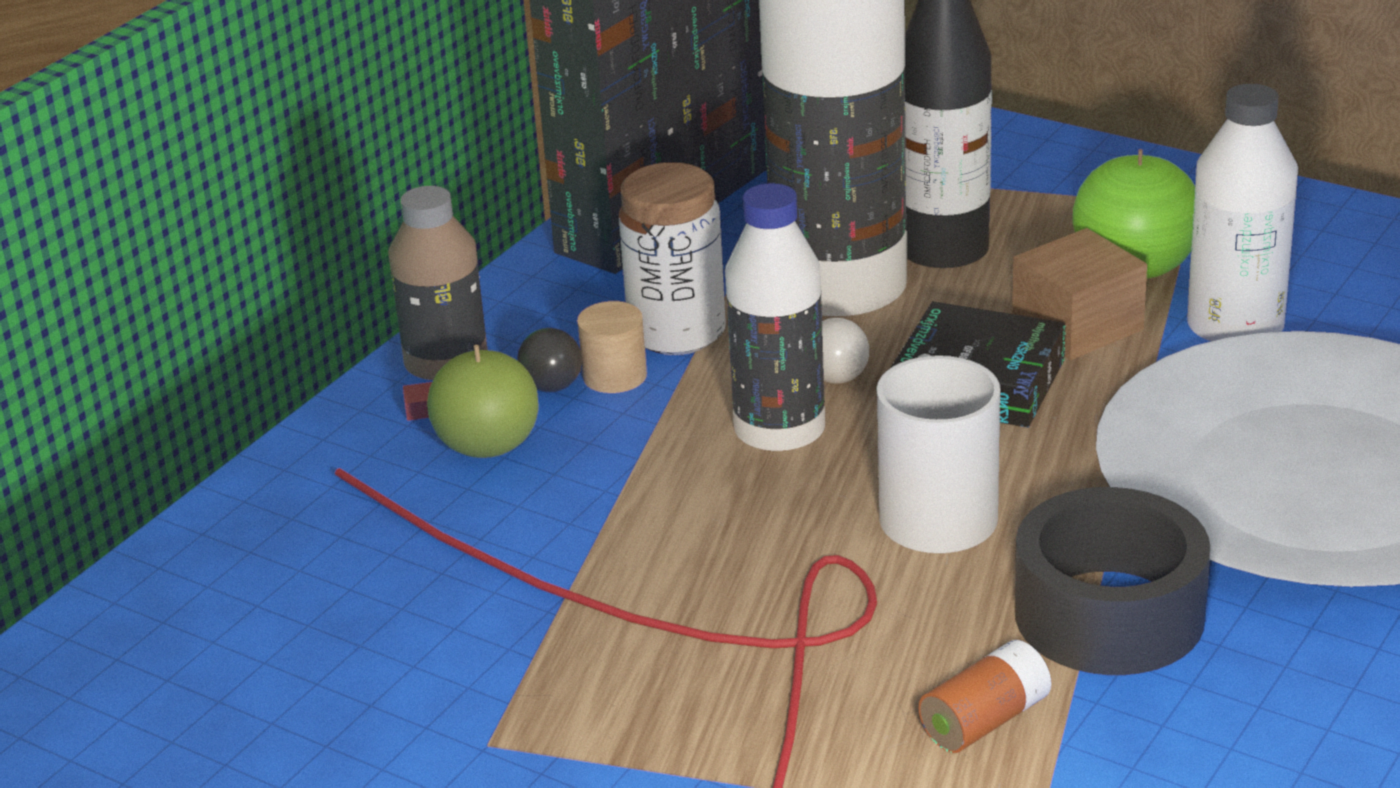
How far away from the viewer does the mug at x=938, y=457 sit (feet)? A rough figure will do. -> 4 feet.
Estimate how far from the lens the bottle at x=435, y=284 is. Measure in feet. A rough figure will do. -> 5 feet.
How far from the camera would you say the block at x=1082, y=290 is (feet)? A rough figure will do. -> 5 feet.
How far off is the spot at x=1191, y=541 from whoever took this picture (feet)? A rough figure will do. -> 4 feet.
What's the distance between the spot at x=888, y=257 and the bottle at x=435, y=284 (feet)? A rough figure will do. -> 1 foot.
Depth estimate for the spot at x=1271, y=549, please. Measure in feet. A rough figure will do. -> 4 feet.
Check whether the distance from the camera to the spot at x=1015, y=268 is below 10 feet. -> Yes.
